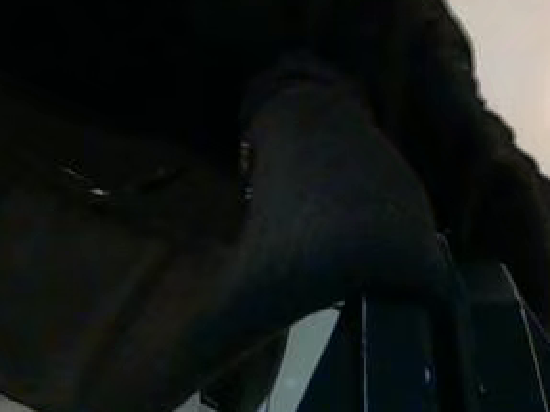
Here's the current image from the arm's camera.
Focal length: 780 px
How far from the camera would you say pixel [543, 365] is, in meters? Roughly 0.08 m.
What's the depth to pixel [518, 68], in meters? Roughly 0.67 m.
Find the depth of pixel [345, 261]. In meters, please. Roughly 0.09 m.
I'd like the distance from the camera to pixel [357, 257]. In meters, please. Roughly 0.09 m.
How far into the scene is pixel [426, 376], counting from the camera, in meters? Roughly 0.08 m.
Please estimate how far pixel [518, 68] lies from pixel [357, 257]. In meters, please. Roughly 0.63 m.
